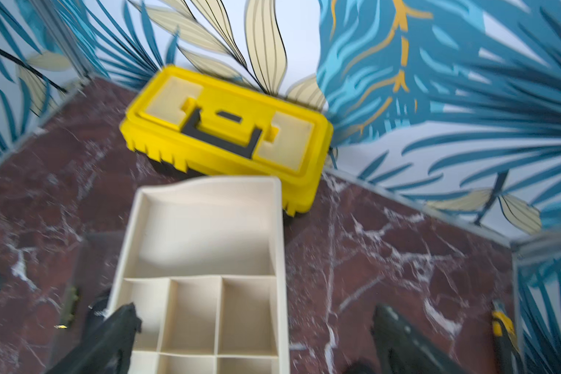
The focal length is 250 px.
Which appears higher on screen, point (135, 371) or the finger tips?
The finger tips
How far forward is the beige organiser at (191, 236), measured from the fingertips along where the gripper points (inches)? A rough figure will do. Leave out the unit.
6
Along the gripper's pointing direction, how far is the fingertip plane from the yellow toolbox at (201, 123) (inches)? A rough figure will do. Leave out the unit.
14
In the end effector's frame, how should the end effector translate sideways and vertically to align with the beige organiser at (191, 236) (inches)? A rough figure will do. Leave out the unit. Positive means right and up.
[-3, -4]
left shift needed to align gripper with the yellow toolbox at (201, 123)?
Yes
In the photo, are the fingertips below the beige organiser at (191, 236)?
Yes
